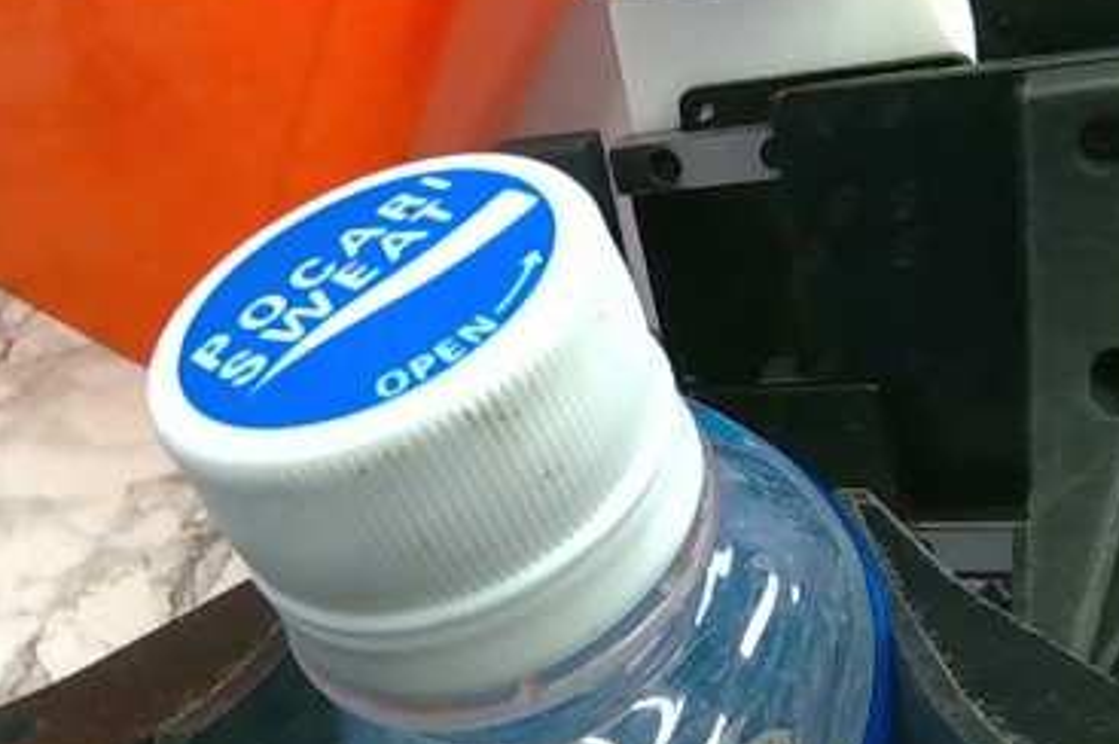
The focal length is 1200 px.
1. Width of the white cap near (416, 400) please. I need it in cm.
3.2 cm
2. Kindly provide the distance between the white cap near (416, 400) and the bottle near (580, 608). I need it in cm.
2.0 cm
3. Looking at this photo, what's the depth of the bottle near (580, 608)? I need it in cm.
8.4 cm
